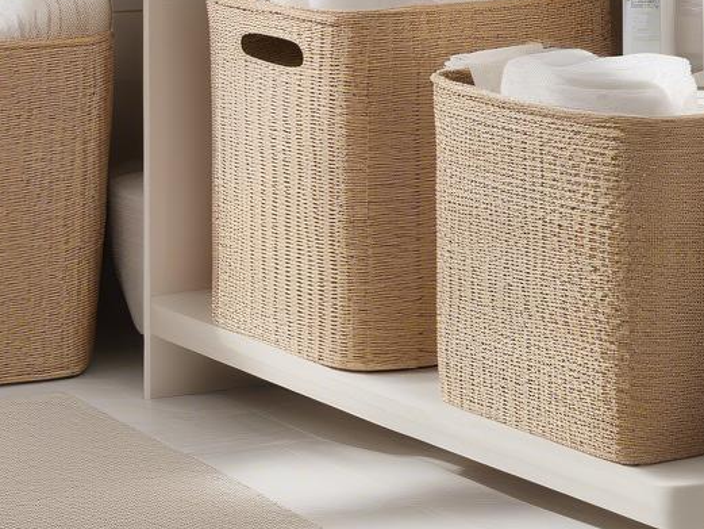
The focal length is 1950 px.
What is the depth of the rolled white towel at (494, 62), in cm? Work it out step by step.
Endpoints: (443, 67), (544, 50)
Real size ≈ 9.9 cm
Size in pixels = sqrt((544 - 443)^2 + (67 - 50)^2) = 102 px
Distance = focal length * real size / size in pixels = 1950 * 9.9 / 102 = 189.3 cm
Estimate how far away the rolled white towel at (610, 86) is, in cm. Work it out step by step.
Endpoints: (499, 79), (698, 90)
Real size ≈ 17.4 cm
Size in pixels = sqrt((698 - 499)^2 + (90 - 79)^2) = 199 px
Distance = focal length * real size / size in pixels = 1950 * 17.4 / 199 = 170.5 cm
